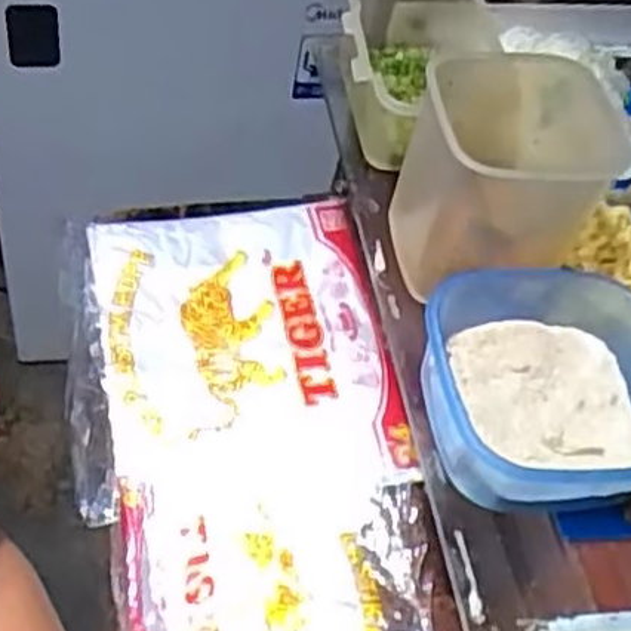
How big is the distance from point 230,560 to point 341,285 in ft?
0.778

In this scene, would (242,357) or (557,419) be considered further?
(242,357)

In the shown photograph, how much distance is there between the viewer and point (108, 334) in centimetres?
70.6

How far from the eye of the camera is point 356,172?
639 mm

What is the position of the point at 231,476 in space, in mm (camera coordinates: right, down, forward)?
(-53, 101, 632)

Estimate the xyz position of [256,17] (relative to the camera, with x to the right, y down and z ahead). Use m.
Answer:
(-0.073, -0.367, 1.252)

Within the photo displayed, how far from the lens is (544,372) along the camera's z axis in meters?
0.548

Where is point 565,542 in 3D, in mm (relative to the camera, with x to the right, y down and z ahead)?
(120, 110, 504)

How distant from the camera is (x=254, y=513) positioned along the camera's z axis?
0.616m

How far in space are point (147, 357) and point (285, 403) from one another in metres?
0.101

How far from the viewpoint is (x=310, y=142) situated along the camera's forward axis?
1.398m

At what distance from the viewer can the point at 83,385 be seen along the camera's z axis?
0.670 metres

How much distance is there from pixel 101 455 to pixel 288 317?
0.564 ft

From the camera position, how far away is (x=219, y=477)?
63.3cm

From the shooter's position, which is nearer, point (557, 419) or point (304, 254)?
point (557, 419)

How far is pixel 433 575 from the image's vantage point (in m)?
0.628

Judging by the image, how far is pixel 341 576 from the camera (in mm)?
616

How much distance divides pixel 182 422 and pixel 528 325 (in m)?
0.234

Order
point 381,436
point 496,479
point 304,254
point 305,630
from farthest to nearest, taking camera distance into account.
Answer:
point 304,254 → point 381,436 → point 305,630 → point 496,479

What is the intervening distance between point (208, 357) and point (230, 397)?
0.110 feet

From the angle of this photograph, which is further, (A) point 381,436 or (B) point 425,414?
(A) point 381,436

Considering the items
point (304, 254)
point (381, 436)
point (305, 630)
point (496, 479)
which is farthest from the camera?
point (304, 254)

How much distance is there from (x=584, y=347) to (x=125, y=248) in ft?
1.159
